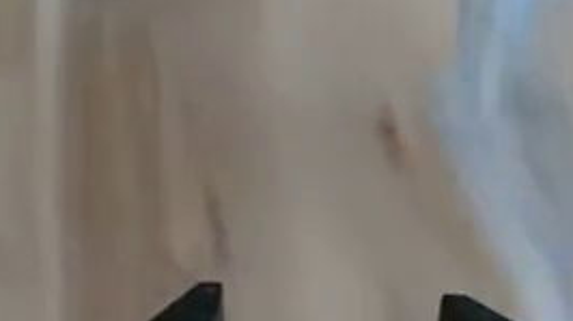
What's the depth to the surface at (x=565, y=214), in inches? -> 10.2 inches
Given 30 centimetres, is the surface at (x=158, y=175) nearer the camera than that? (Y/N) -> Y
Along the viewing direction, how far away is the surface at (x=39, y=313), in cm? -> 22.1 centimetres
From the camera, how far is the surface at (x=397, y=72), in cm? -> 27.4 centimetres
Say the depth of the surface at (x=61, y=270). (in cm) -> 22.8 centimetres
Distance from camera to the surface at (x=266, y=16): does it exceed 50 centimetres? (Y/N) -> N
